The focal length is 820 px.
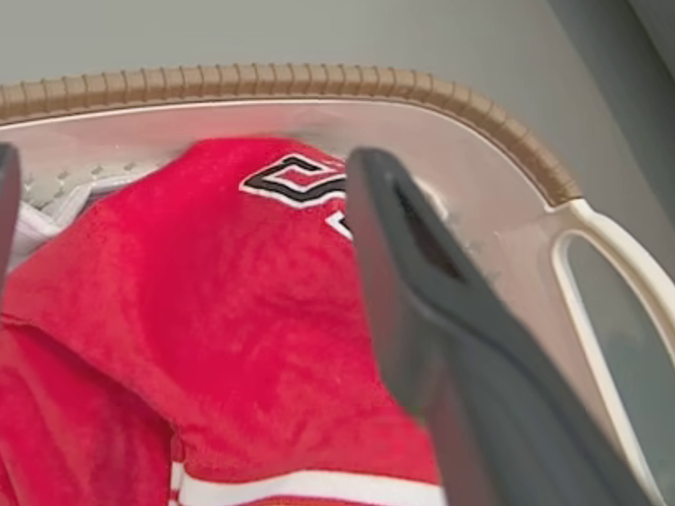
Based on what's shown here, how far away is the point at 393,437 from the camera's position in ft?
0.882

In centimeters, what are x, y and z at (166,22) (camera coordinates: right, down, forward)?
(-9.2, -12.7, 43.3)

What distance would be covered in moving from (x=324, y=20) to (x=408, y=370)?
416 mm

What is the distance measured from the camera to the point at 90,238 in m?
0.257

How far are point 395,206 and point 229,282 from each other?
15.8cm

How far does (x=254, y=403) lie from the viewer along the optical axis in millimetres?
245

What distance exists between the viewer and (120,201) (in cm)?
26.9

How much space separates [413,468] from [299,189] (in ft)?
0.307

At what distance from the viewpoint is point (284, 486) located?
0.825 ft

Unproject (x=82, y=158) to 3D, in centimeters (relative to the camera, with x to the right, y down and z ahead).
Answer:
(-8.5, -3.1, 26.5)

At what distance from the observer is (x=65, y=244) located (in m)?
0.257

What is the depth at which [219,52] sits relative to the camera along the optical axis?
442 millimetres

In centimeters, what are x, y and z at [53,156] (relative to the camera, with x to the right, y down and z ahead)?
(-9.3, -3.1, 25.8)

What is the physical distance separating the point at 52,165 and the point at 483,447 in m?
0.218

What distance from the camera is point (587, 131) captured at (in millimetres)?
537

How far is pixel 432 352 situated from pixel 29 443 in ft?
0.606

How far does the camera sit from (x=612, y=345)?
1.604 ft
